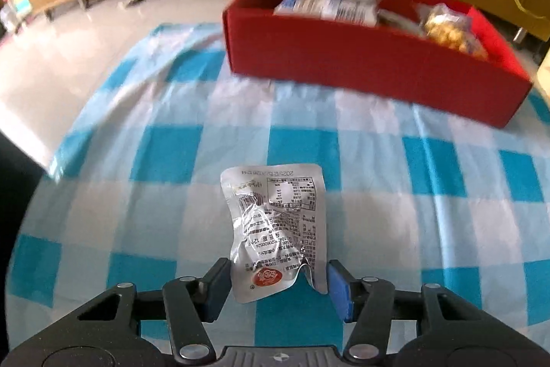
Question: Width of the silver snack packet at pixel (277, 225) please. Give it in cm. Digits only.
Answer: 5.1

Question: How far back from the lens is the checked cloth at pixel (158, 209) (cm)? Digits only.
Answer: 20.0

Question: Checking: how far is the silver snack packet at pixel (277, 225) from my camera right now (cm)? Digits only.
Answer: 15.2

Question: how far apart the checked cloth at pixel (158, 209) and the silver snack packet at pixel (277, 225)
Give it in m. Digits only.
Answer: 0.101

